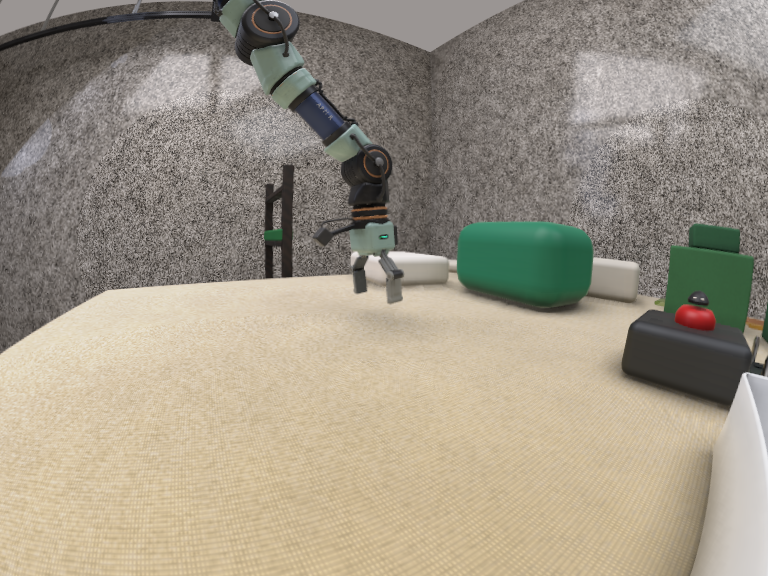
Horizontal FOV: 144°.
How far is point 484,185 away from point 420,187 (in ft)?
2.103

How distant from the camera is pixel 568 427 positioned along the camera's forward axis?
204mm

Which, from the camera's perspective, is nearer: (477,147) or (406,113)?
(477,147)

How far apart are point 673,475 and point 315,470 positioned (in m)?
0.253

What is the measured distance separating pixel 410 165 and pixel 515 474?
2.610 meters

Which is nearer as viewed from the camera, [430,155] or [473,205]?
[473,205]

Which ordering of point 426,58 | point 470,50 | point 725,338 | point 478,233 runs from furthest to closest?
point 426,58
point 470,50
point 478,233
point 725,338

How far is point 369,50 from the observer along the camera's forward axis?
82.50 inches

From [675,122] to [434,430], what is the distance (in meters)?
1.837

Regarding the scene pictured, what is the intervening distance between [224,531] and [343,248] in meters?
2.242

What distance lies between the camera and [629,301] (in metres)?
0.690

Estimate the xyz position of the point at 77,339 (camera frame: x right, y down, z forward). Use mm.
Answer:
(-499, 84, 314)

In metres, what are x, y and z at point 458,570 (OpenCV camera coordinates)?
(0.035, 0.131, 0.096)

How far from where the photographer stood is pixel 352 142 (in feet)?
1.462

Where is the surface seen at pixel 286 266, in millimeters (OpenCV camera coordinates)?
(-373, -82, 1130)

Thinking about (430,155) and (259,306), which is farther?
(430,155)

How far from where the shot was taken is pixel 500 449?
189 mm

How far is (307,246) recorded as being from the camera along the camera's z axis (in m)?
2.151

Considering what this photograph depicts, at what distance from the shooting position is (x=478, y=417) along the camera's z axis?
23.4 cm

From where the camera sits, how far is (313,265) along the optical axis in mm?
2196

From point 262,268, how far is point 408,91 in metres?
1.977

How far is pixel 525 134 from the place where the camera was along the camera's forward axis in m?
1.730

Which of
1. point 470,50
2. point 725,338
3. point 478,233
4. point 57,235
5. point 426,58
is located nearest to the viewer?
point 725,338
